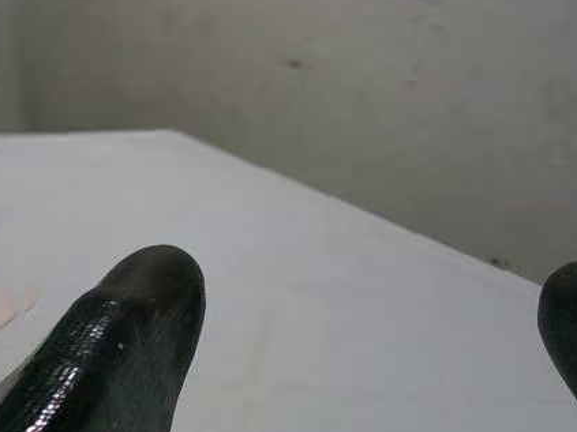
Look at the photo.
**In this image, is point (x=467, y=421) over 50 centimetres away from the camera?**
Nope

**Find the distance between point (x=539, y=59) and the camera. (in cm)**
74.6

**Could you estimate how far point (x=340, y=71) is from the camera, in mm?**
857

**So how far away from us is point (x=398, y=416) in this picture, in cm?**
28.8

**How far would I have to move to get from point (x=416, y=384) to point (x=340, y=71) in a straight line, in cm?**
62.8

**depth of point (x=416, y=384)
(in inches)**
12.5

